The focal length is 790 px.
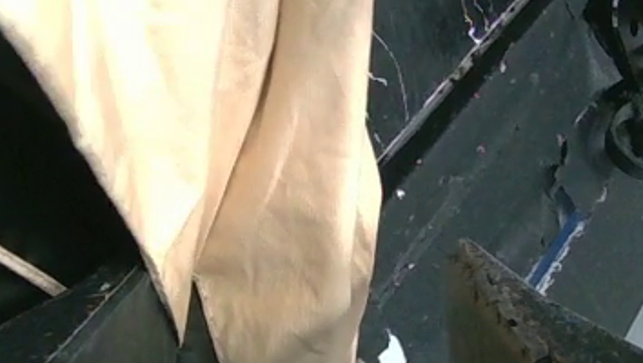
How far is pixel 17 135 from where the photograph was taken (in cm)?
13.3

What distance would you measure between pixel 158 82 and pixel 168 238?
2.7 centimetres

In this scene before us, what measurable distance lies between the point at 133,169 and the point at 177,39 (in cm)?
2.4

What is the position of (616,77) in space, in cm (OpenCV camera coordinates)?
(10.0, -3.5, 26.4)

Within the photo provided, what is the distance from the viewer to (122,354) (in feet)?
0.362

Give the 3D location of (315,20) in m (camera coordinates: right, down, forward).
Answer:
(-0.001, -0.030, 0.145)

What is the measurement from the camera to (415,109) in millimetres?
199

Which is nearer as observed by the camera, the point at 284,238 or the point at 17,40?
the point at 17,40

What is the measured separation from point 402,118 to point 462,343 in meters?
0.076

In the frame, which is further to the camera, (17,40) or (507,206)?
(507,206)

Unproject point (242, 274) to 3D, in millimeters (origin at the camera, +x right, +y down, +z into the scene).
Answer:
(-15, 17, 146)

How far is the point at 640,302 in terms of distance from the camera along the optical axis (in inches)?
11.18

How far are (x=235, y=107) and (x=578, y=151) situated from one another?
14.7 centimetres

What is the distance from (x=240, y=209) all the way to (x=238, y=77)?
2.4 centimetres

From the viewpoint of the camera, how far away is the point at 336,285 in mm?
144

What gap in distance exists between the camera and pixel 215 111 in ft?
0.460

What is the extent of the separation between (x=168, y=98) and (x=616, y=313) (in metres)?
0.197

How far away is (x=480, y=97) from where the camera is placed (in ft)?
0.713

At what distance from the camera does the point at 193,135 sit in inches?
5.40

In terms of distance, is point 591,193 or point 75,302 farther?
point 591,193

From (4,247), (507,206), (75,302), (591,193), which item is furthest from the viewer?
(591,193)

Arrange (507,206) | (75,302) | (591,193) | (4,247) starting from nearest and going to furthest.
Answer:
(75,302) < (4,247) < (507,206) < (591,193)

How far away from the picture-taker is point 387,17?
19.0cm
